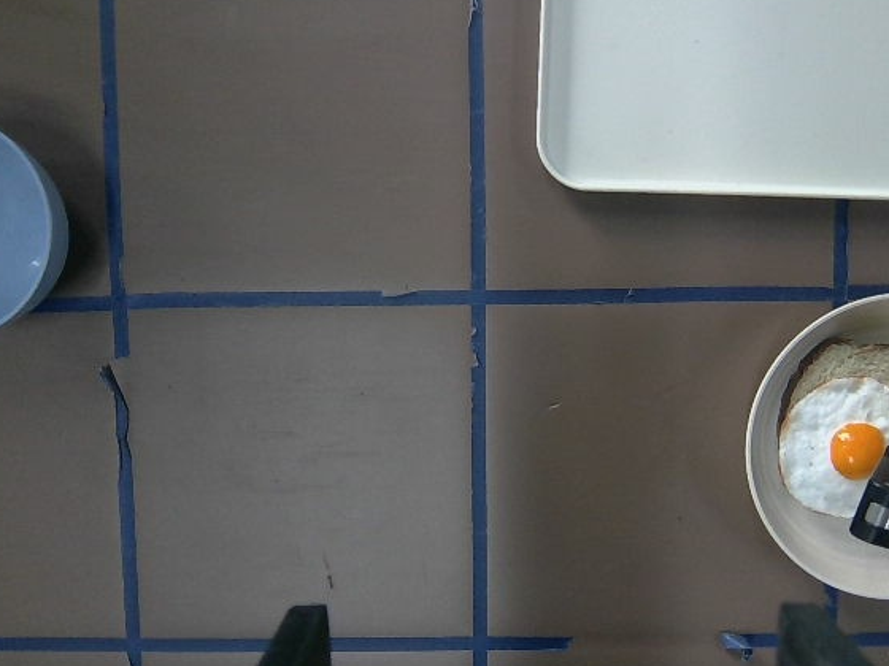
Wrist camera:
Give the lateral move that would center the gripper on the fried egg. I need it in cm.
right 21.1

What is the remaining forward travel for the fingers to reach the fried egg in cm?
31.0

